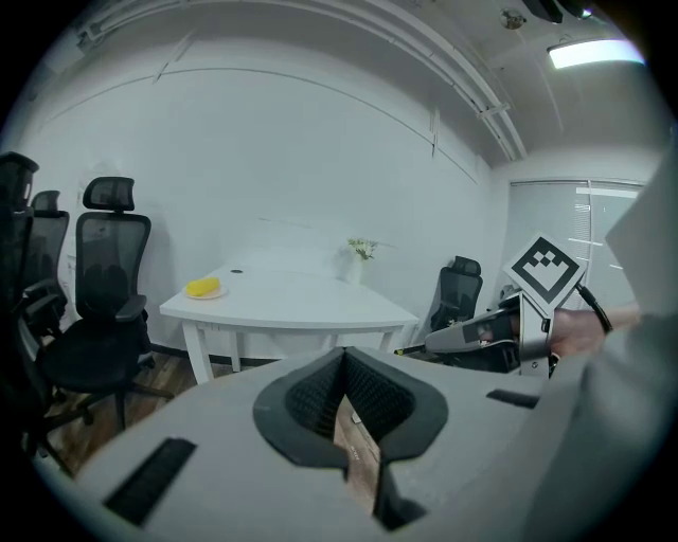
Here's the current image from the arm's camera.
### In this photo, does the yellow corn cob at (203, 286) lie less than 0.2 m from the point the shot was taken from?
No.

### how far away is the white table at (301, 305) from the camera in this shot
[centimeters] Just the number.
57.3

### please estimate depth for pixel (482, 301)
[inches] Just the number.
75.9

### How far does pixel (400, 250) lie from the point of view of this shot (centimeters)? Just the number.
132.0

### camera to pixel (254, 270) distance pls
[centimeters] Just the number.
90.9

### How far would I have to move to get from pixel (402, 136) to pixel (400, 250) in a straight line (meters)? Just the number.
1.019

